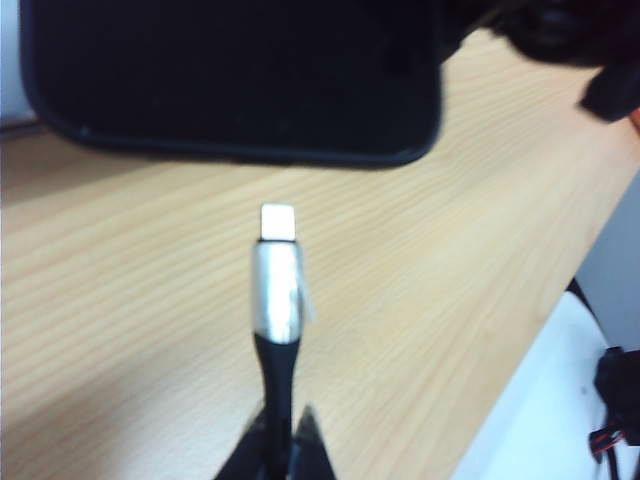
Depth of the spot at pixel (270,448) from the viewer? Answer in a sentence.
The camera is 8.2 cm from the spot at pixel (270,448).
Depth of the spot at pixel (343,234) from the viewer? Answer in a sentence.
The camera is 21.9 cm from the spot at pixel (343,234).
Depth of the spot at pixel (91,234) from the viewer? Answer in a sentence.
The camera is 14.6 cm from the spot at pixel (91,234).
Depth of the spot at pixel (317,192) from the viewer? Answer in a sentence.
The camera is 21.7 cm from the spot at pixel (317,192).
Depth of the spot at pixel (623,350) from the viewer? Answer in a sentence.
The camera is 35.0 cm from the spot at pixel (623,350).
